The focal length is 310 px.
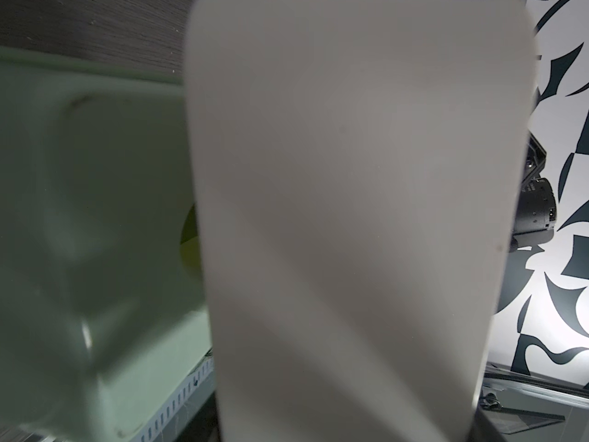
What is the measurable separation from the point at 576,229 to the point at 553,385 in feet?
1.266

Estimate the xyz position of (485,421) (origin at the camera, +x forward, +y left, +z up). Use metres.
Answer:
(0.068, -0.046, -0.045)

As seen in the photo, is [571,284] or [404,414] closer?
[404,414]

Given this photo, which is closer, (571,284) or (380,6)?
(380,6)

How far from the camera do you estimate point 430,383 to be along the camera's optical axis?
0.065 meters

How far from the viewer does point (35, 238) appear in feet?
0.274

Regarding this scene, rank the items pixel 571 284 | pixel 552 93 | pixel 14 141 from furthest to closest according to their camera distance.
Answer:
1. pixel 571 284
2. pixel 552 93
3. pixel 14 141

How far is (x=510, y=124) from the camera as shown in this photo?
5.0cm

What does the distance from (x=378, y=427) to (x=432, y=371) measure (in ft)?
0.061

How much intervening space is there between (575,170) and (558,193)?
0.056 m

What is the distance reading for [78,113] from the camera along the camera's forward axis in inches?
3.27

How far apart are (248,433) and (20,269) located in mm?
70

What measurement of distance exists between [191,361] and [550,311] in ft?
2.897

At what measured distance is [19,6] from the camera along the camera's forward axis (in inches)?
9.13

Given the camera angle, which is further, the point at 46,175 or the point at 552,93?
the point at 552,93

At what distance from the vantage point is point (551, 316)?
2.243ft

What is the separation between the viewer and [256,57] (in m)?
0.053

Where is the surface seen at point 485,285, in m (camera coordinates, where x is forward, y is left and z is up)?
(0.058, -0.039, -0.012)

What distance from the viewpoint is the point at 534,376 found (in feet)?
2.390

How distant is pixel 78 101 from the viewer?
0.273 ft

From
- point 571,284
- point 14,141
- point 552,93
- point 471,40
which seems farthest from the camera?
point 571,284

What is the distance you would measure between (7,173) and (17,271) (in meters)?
0.024

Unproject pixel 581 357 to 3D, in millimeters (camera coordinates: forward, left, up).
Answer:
(680, -714, -318)
